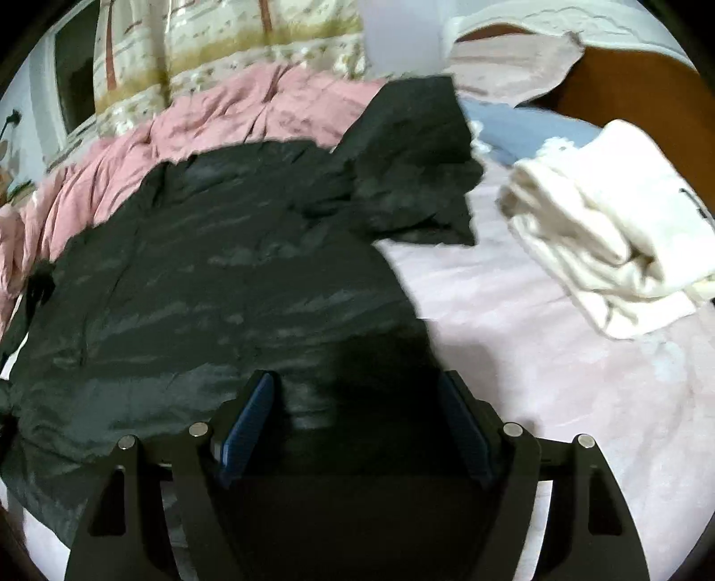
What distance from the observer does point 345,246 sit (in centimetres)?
20.5

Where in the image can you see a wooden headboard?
[634,94]

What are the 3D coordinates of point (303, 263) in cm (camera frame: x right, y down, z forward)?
(-3.8, -2.7, 19.3)

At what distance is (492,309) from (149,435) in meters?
0.223

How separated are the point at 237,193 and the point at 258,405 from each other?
274mm

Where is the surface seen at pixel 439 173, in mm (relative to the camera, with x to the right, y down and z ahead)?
(92, -142, 273)

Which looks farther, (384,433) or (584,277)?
(584,277)

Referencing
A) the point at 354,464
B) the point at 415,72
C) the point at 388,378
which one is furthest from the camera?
the point at 415,72

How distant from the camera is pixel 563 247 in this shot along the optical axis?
0.176 m

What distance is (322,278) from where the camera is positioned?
0.589ft

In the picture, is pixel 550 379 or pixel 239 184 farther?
pixel 239 184

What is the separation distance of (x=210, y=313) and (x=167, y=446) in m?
0.112

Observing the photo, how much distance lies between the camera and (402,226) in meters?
0.217

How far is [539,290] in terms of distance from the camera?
0.181m

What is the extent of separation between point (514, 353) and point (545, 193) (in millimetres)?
131

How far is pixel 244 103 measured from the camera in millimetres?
496

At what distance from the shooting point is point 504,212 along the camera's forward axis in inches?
10.17

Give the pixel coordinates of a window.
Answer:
(71, 90)

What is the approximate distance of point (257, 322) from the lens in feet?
0.503
